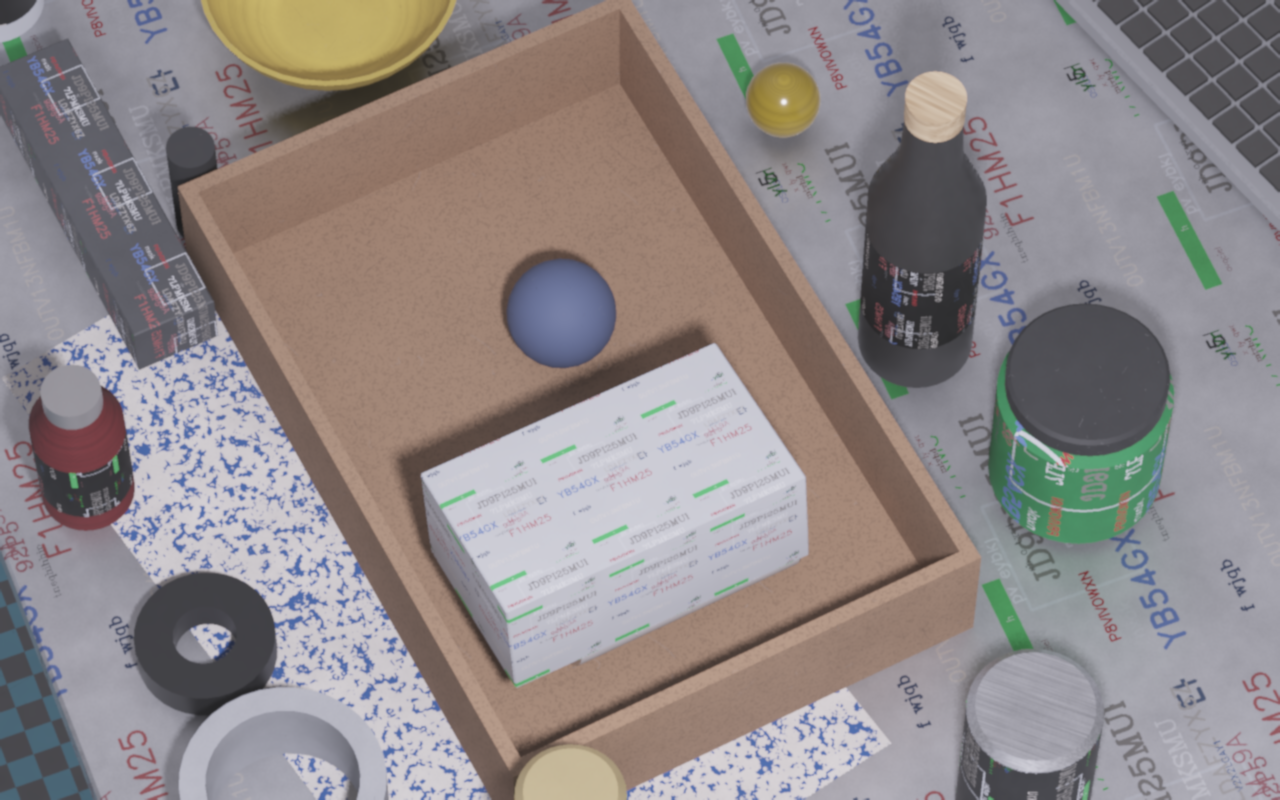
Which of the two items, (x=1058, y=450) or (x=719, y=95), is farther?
(x=719, y=95)

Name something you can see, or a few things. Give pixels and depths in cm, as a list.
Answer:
- ball (561,313): 282.7 cm

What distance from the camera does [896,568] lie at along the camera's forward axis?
281.3 cm

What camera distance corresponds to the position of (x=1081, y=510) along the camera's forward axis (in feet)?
9.14

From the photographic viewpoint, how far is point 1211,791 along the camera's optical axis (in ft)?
9.04

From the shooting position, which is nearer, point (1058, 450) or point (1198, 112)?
point (1058, 450)

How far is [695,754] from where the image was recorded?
2759 millimetres

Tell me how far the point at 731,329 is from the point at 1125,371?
0.23 metres

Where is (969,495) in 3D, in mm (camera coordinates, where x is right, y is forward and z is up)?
(169, 2838, -49)

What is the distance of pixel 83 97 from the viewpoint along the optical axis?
9.562 ft

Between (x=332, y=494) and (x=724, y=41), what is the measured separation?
359mm

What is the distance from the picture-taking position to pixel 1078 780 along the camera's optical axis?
2655 mm

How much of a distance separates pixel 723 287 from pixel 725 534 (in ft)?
0.76

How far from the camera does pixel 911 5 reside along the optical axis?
2989 millimetres

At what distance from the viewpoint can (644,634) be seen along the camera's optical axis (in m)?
2.77

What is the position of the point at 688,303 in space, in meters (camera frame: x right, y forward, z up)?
(0.025, 2.891, 0.051)
